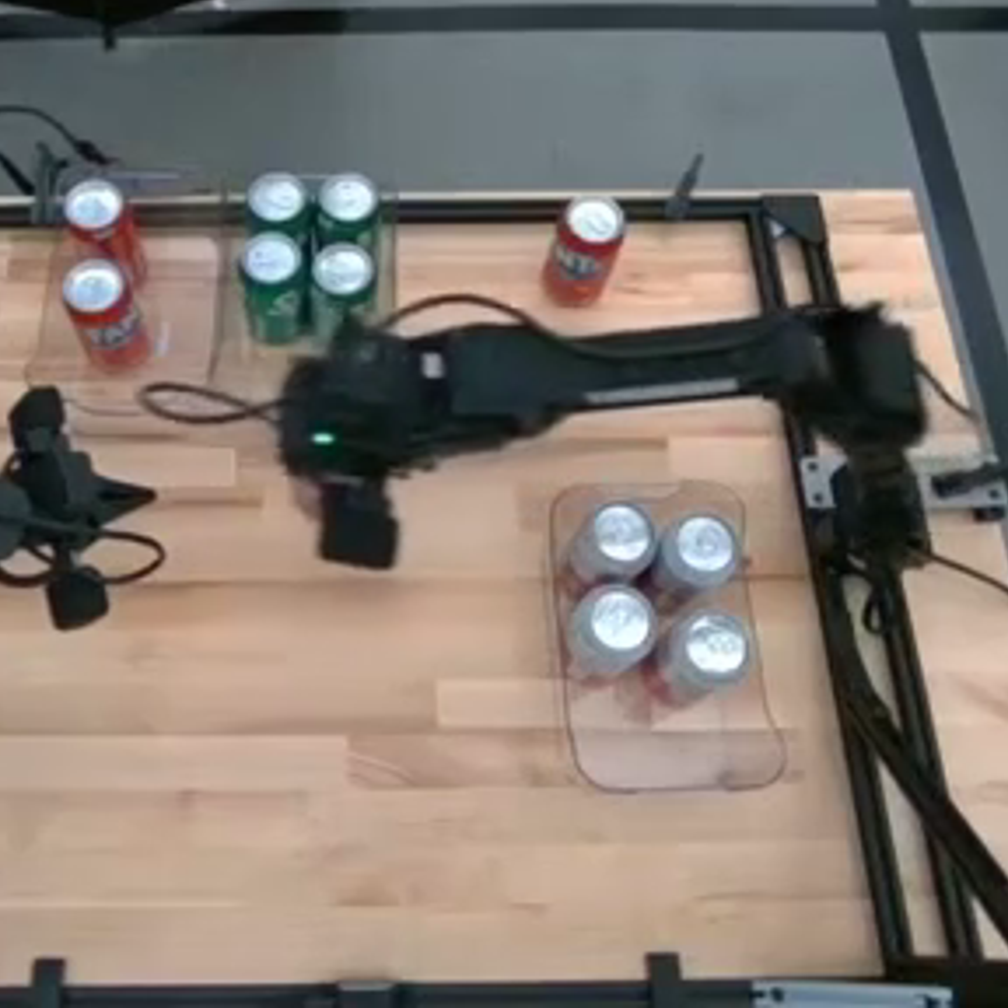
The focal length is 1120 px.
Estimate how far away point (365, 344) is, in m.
0.868
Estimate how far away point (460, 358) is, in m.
0.711
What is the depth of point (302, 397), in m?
0.732
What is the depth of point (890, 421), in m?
0.674
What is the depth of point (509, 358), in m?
0.699
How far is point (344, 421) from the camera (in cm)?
72.6
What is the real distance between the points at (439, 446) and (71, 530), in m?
0.313
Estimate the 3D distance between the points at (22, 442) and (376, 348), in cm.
27.5
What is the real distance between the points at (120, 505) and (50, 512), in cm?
9.9
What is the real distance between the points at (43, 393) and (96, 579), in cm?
15.2
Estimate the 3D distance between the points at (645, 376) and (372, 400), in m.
0.172
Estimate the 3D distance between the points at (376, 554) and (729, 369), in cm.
29.7
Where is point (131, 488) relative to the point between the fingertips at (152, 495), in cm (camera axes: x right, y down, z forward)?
-1.4, -0.8, -1.8
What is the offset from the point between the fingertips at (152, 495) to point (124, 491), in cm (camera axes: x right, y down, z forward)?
-1.9, -0.5, -2.5
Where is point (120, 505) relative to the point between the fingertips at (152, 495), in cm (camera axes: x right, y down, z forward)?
-2.0, 0.5, -3.2
